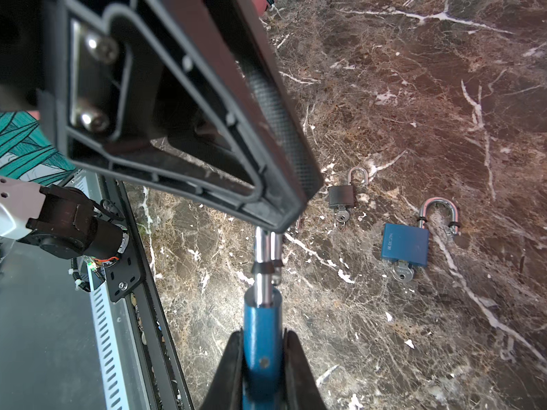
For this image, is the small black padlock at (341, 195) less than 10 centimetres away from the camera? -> No.
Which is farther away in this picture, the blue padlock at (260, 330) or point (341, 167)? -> Point (341, 167).
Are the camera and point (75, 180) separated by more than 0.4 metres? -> Yes.
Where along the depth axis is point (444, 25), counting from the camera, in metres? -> About 0.384 metres.
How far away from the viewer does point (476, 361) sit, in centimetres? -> About 22.3 centimetres.
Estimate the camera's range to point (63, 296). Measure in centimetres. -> About 42.3 centimetres.
